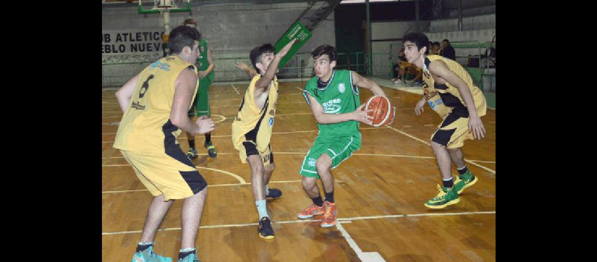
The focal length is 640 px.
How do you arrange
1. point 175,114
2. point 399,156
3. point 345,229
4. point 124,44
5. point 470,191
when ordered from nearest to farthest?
point 175,114
point 345,229
point 470,191
point 399,156
point 124,44

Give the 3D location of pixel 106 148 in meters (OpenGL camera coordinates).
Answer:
(-2.98, -0.27, -9.99)

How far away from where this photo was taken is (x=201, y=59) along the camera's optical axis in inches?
367

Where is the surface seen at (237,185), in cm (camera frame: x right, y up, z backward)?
(-66, -58, -694)

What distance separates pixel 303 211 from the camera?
5527 millimetres

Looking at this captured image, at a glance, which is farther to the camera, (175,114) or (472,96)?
(472,96)

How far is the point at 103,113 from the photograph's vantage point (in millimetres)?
15590

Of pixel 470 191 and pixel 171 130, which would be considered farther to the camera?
pixel 470 191

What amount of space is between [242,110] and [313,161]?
81 cm

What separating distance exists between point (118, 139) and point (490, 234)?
2.80m

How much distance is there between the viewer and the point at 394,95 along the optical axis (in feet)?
57.2

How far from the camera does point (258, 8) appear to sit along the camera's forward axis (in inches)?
1047

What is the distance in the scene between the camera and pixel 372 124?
5.08 m

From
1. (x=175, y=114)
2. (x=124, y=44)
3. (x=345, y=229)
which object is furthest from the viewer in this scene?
(x=124, y=44)

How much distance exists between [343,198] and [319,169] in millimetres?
1210

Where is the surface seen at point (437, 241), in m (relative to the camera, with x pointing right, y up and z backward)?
(1.02, -0.81, -4.71)

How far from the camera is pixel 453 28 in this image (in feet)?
76.9

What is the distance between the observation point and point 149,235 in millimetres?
4044

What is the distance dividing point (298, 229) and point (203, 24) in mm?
22025

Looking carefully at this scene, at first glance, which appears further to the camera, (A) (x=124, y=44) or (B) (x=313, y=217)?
(A) (x=124, y=44)

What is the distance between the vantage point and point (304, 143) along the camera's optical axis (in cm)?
987

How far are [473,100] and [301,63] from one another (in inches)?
849

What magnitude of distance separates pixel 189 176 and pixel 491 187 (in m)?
3.63
